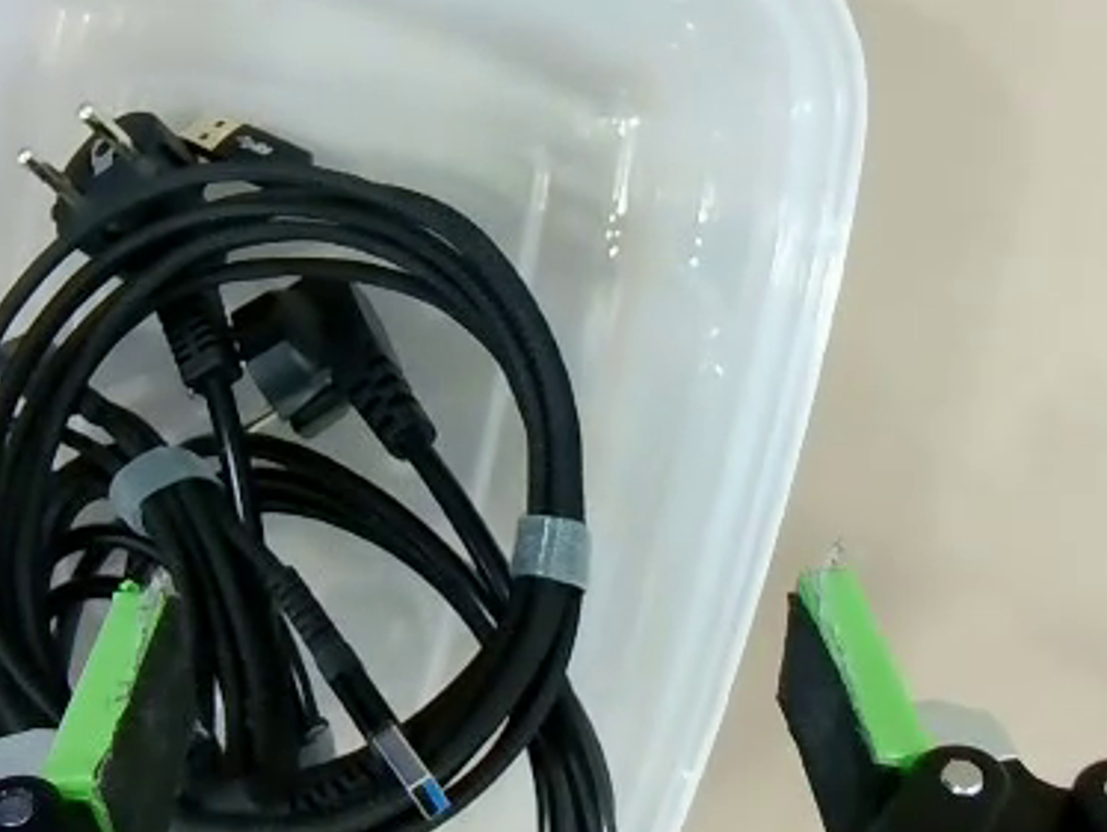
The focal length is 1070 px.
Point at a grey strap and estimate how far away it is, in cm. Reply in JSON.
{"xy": [554, 543], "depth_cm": 18.8}
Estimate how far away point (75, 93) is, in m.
0.27
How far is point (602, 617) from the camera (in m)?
0.25
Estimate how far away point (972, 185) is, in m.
0.28
